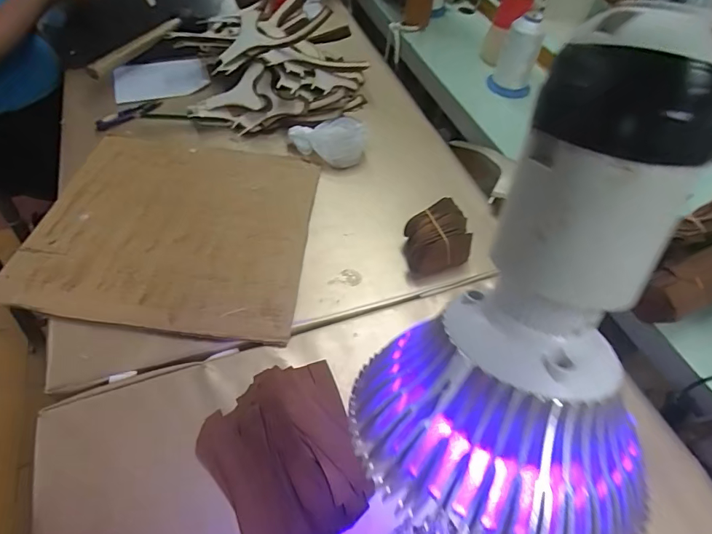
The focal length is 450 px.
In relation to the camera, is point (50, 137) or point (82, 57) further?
point (50, 137)

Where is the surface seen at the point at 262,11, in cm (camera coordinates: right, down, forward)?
(-15.1, -41.2, 71.7)

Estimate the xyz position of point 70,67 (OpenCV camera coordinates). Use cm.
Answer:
(-44.9, -31.4, 70.0)

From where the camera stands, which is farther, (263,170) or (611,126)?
(263,170)

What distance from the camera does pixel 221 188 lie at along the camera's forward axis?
55.9 centimetres

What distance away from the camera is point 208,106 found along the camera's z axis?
2.041 feet

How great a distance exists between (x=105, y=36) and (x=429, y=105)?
2.005ft

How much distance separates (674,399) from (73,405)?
1.799 ft

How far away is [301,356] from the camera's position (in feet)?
1.41

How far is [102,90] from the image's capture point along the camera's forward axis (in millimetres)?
669

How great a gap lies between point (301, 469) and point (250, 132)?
451 mm

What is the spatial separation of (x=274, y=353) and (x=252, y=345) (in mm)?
24

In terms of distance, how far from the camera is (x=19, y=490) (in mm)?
952

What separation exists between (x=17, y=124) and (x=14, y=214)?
493 mm

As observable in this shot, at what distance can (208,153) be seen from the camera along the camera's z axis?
59.7 centimetres

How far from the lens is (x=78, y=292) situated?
0.45 metres

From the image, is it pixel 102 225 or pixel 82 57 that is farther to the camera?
pixel 82 57

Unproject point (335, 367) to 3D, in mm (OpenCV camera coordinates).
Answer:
(-19, 96, 425)

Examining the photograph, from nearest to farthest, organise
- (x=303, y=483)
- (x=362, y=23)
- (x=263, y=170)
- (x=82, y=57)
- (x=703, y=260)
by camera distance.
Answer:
(x=303, y=483), (x=703, y=260), (x=263, y=170), (x=82, y=57), (x=362, y=23)

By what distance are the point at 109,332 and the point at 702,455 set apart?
0.56 meters

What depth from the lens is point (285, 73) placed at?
613mm

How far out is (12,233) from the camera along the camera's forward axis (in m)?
1.18

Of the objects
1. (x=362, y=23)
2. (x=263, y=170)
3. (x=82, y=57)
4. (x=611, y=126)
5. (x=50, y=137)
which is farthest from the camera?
(x=362, y=23)
